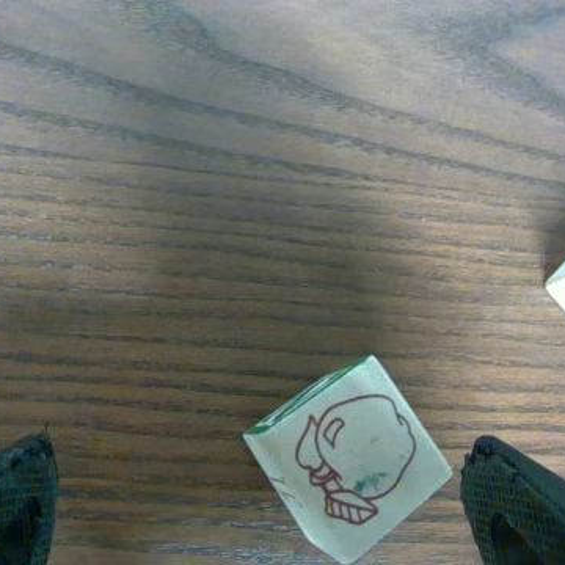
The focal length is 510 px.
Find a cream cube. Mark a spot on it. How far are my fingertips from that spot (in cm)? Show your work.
Where the fingertips would meet: at (256, 463), depth ≈ 9.5 cm
Cream cube: at (342, 446), depth ≈ 10.4 cm
Ahead = object depth − fingertip depth = 10.4 − 9.5 = 0.9 cm
Right of the fingertips ≈ 1.8 cm
Down from the fingertips ≈ -0.1 cm
Straight-line distance = √(ahead² + right² + down²) = √(0.9² + 1.8² + (-0.1)²) = 2.0 cm
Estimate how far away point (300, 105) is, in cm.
16.1
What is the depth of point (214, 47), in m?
0.162
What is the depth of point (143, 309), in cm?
13.4
